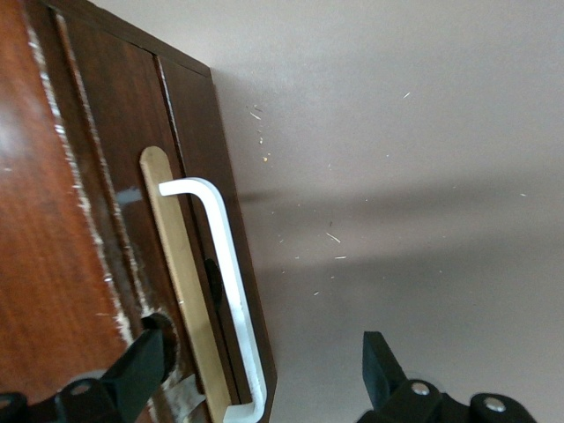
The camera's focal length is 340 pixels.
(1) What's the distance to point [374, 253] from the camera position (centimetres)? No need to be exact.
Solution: ~34 cm.
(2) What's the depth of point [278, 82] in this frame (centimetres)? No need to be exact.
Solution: ~32 cm.
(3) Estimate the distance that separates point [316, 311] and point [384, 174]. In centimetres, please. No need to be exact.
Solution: ~16 cm.
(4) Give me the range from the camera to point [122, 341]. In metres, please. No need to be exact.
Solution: ~0.15 m.
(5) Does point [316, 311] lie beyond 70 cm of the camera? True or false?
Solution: False.
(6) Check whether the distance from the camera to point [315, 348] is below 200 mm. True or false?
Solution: False.
